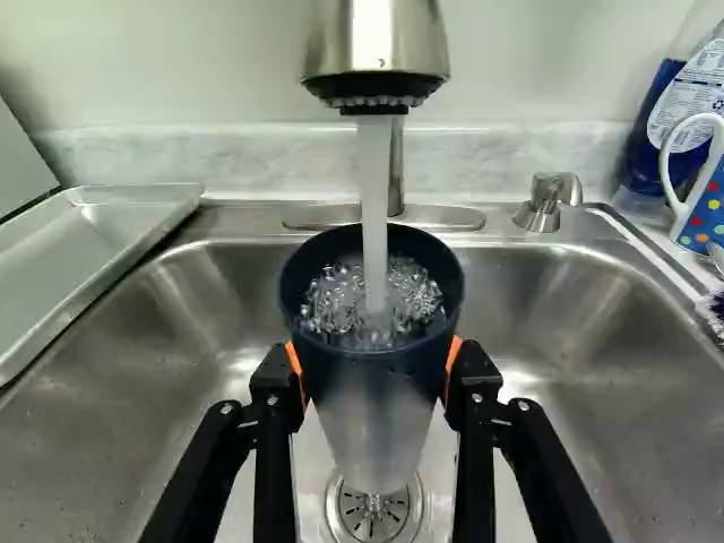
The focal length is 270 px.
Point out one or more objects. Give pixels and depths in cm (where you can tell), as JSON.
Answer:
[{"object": "shallow metal tray", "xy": [103, 242], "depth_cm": 32.8}, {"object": "drain", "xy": [376, 513], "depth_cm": 30.0}, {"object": "bottle", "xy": [668, 126], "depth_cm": 28.5}, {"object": "dark blue cup", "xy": [373, 360]}, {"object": "faucet handle", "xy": [546, 199], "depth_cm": 30.8}]

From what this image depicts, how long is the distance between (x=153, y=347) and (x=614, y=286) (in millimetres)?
511

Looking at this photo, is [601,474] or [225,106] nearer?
[601,474]

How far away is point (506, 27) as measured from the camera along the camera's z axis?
0.304 meters

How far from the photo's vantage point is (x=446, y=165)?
378 millimetres

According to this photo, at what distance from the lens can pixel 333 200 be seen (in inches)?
16.00

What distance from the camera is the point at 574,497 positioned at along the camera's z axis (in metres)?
0.084

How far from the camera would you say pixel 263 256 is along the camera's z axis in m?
0.339

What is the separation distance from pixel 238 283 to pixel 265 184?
15.7 centimetres

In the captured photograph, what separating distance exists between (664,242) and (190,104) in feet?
2.059

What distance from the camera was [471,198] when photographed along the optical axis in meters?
0.400

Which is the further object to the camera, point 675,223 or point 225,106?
point 225,106

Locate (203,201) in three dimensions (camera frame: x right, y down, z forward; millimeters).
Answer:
(-250, -118, 399)

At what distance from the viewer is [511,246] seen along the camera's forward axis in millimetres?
313

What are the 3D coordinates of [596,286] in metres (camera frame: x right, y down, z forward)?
(0.247, 0.006, 0.296)

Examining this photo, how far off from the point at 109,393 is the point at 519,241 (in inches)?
17.99

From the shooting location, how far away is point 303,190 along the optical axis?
1.345ft
